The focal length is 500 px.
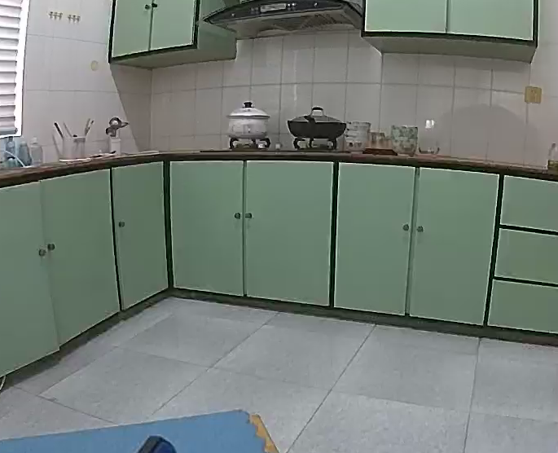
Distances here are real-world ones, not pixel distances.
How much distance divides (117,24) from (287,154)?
1.449m

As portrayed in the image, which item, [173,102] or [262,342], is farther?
[173,102]

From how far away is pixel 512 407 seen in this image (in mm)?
1474

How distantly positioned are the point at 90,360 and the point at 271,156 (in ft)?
4.016

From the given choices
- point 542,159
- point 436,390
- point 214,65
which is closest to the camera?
point 436,390

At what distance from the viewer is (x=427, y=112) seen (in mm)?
2568

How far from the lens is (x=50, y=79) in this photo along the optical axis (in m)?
2.447

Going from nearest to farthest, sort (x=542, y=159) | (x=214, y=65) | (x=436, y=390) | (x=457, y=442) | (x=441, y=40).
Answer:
1. (x=457, y=442)
2. (x=436, y=390)
3. (x=441, y=40)
4. (x=542, y=159)
5. (x=214, y=65)

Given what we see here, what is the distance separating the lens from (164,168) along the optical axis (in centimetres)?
261.9

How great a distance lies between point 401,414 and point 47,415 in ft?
3.955

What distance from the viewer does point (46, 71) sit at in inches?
95.03

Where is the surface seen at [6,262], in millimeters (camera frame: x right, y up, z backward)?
(-1038, -92, -1696)

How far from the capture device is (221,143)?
3.084m

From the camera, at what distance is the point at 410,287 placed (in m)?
2.188

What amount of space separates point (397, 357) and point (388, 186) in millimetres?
741

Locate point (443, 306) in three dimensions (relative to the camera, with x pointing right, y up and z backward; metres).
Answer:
(0.735, -0.353, -2.138)

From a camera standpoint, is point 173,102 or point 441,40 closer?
point 441,40

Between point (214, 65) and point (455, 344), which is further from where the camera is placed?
point (214, 65)

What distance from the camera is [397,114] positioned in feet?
8.635

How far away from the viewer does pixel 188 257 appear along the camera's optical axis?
2.665 metres

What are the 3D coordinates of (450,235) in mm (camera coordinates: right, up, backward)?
(735, -27, -2079)

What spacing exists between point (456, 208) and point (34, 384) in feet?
6.157

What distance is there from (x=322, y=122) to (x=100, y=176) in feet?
3.549
